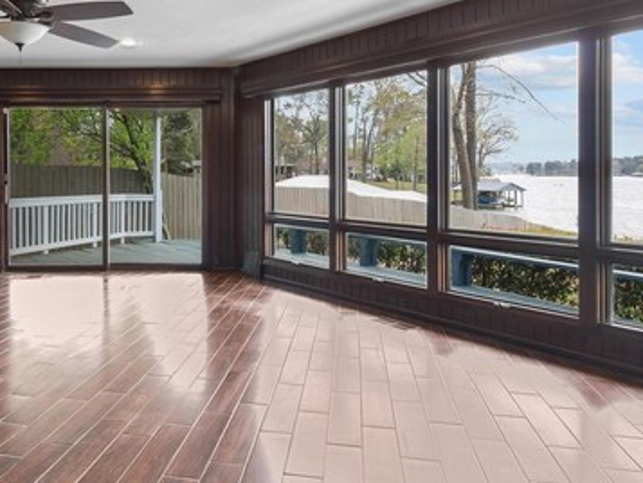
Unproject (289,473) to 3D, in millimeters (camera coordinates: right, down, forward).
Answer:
(-129, 902, 2558)

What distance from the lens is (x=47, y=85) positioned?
760cm

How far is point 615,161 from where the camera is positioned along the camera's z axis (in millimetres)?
4506

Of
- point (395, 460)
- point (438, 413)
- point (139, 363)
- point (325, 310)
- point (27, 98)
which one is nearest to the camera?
point (395, 460)

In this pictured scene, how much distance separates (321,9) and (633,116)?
8.02ft

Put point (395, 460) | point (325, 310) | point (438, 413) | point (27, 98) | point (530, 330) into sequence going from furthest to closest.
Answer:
point (27, 98) > point (325, 310) > point (530, 330) > point (438, 413) > point (395, 460)

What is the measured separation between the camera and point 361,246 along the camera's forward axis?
21.7 feet

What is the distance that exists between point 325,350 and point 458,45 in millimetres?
2586

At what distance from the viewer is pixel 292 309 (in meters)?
6.02

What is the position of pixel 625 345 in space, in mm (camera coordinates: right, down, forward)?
(1840, 643, 4385)

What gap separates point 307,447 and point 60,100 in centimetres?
628

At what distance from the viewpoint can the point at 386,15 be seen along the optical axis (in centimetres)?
570

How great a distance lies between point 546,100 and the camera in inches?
196

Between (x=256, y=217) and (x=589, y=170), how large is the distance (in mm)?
4068

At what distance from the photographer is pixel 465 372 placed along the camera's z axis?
4.17 m

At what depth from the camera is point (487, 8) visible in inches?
202

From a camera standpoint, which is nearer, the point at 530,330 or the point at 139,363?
the point at 139,363

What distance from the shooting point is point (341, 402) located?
3.45 metres

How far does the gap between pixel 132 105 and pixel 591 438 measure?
21.1ft

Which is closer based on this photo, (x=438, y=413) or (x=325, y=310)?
(x=438, y=413)

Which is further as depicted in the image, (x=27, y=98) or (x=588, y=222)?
(x=27, y=98)

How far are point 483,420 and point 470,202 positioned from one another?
253cm

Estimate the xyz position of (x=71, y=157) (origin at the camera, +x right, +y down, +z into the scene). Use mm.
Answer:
(-4090, -1379, 10389)
